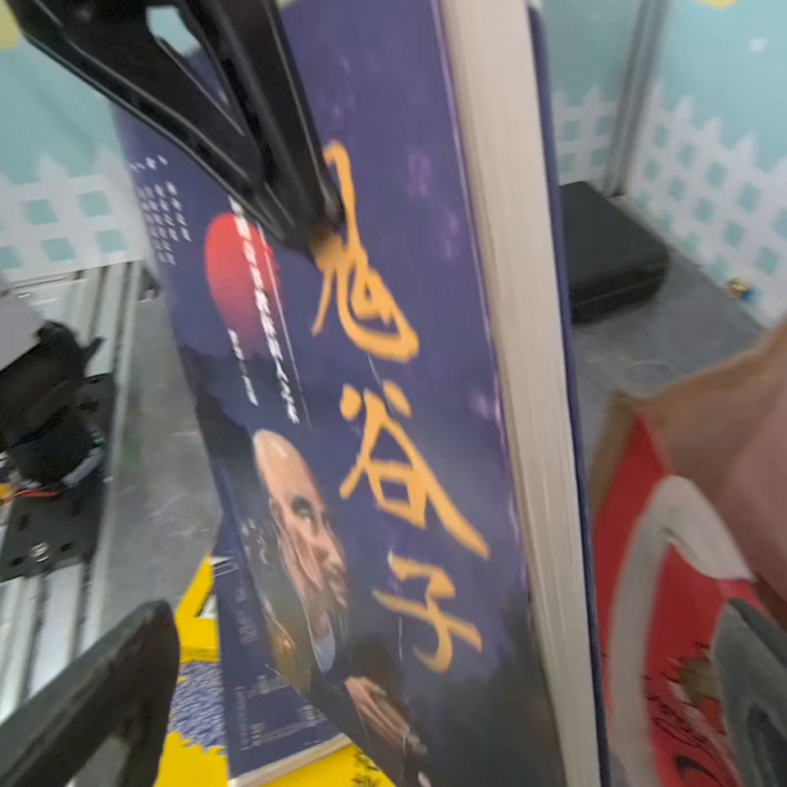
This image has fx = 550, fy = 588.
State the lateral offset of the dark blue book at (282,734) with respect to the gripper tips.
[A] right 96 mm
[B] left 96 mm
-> [B]
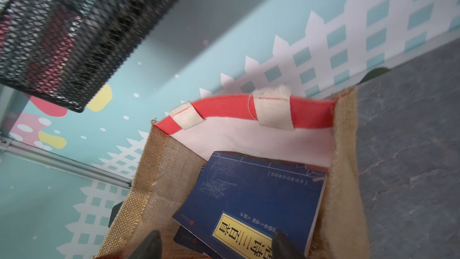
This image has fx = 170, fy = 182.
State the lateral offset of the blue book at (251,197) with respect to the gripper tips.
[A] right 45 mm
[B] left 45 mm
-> [A]
